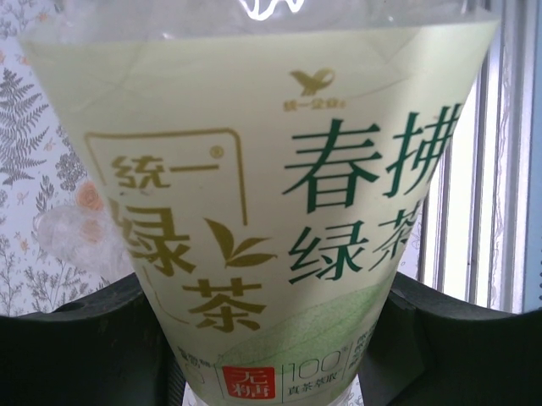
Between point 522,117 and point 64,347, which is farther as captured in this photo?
point 522,117

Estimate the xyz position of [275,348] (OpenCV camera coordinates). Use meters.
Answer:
(0.002, 0.032, 0.072)

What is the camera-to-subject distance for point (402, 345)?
0.078 meters

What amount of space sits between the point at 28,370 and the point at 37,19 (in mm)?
546

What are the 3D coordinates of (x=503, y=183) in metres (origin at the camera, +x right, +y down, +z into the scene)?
(0.229, -0.020, 0.319)

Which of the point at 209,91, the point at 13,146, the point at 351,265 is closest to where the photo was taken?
the point at 209,91

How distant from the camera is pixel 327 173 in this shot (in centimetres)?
5.1

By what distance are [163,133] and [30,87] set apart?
0.508 m

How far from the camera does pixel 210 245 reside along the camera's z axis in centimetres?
5.6

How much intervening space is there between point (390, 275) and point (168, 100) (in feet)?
0.195

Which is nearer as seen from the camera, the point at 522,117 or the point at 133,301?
the point at 133,301

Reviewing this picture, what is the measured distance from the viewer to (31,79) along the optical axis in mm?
432

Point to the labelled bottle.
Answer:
[271,212]

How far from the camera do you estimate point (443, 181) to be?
32.9 centimetres

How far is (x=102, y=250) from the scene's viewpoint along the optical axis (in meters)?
0.396

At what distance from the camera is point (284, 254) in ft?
0.189

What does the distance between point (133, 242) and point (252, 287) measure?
2.4 centimetres

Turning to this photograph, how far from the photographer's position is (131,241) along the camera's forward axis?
0.061m
